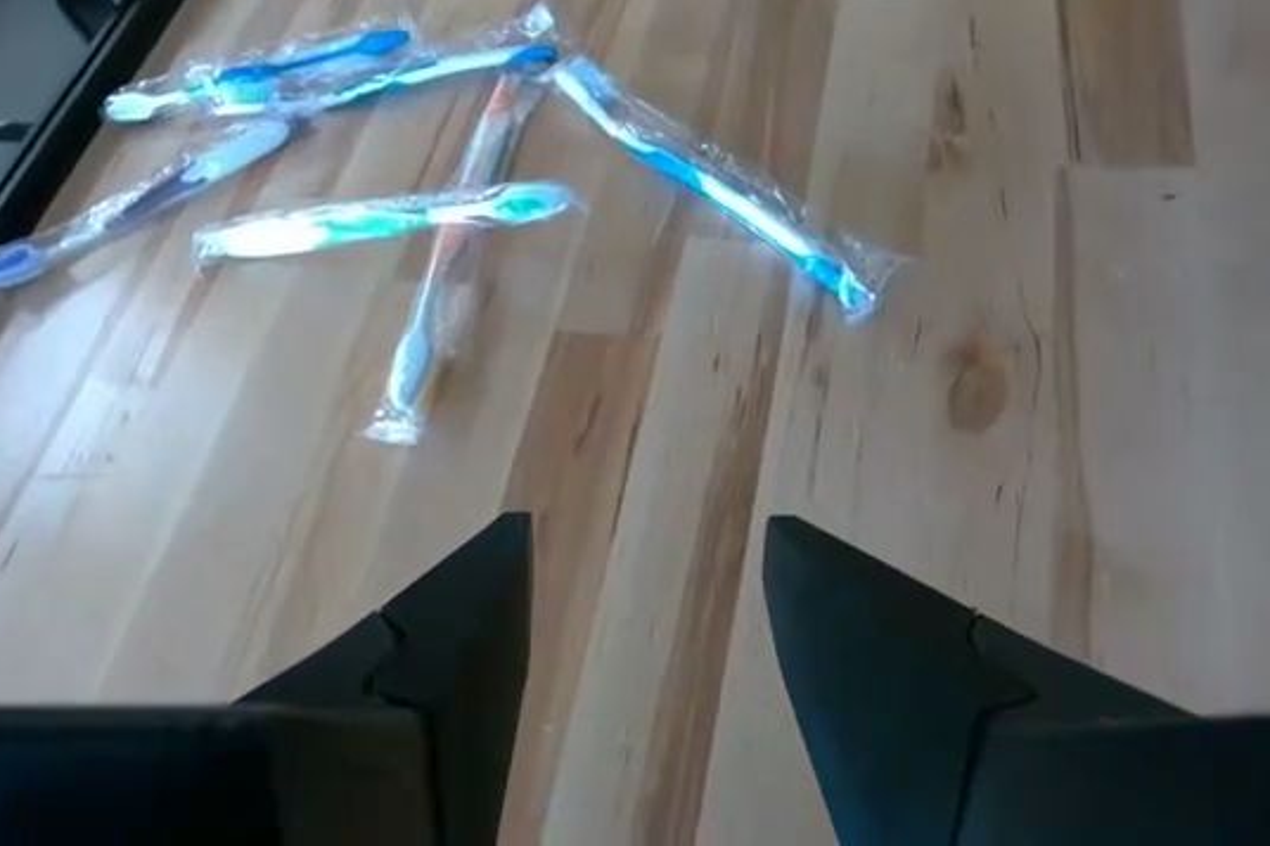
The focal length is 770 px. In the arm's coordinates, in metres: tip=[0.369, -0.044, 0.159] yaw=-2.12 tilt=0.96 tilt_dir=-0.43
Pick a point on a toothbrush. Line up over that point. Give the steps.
Toothbrush: pixel (17, 261)
Going straight down, the gripper lands at: (692, 760)
Gap right in the picture ≈ -0.324 m
Gap up in the picture ≈ 0.246 m
Picture right, in the arm's axes = (cos(yaw), sin(yaw)) = (cos(-2.12), sin(-2.12)) = (-0.522, -0.853)
Picture up, in the arm's axes = (-sin(yaw), cos(yaw)) = (0.853, -0.522)
Move = gap right × picture right + gap up × picture up = -0.324 × (-0.522, -0.853) + 0.246 × (0.853, -0.522) = (0.379, 0.148) m
New position = tip + move = (0.369, -0.044) + (0.379, 0.148) = (0.748, 0.104) m
Distance to move = √(0.379² + 0.148²) = 0.407 m
Lined up before the move (within 0.02 m)? 0.407 ≥ 0.02, so no
